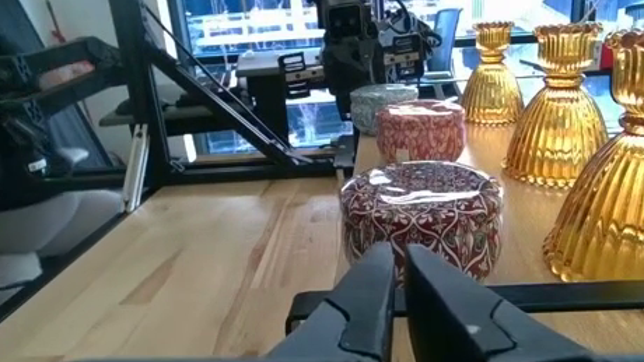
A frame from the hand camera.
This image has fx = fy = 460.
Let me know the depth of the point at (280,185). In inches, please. 29.8 in
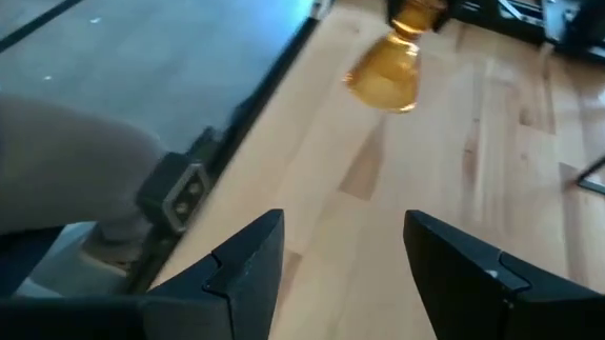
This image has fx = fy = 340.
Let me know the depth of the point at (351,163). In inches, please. 13.1 in
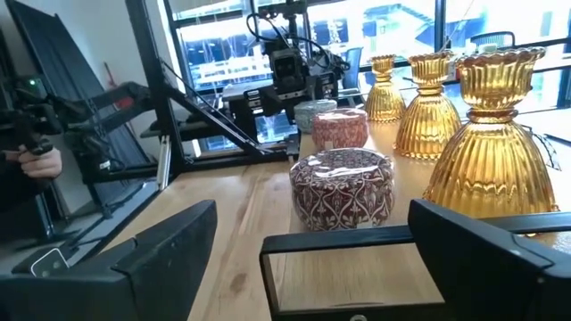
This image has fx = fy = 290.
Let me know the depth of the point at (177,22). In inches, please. 135.3 in
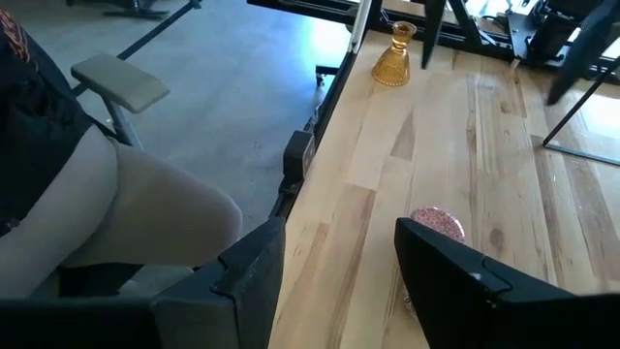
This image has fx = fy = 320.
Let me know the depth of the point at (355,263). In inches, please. 13.8 in
